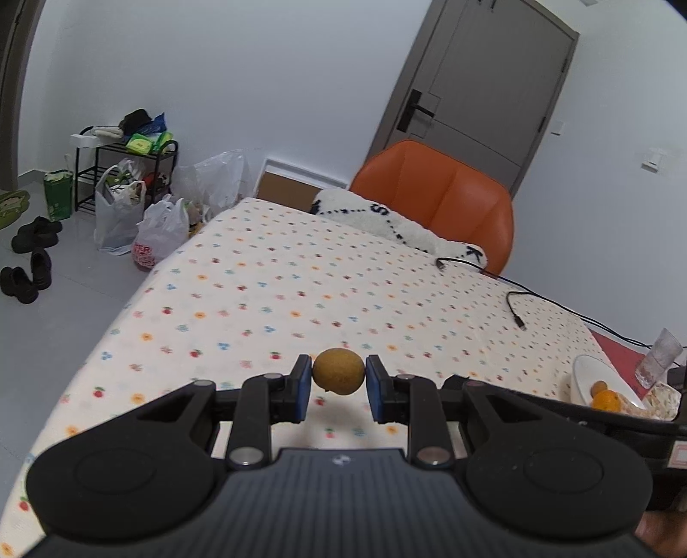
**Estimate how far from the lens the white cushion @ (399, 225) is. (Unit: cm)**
78.5cm

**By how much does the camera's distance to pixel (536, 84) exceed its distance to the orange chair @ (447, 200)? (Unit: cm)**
40.5cm

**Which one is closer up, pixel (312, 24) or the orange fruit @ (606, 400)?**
the orange fruit @ (606, 400)

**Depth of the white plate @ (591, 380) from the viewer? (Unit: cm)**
31.3cm

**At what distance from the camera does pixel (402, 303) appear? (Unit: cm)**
34.5cm

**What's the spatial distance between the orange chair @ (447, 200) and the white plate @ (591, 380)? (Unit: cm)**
66.1cm

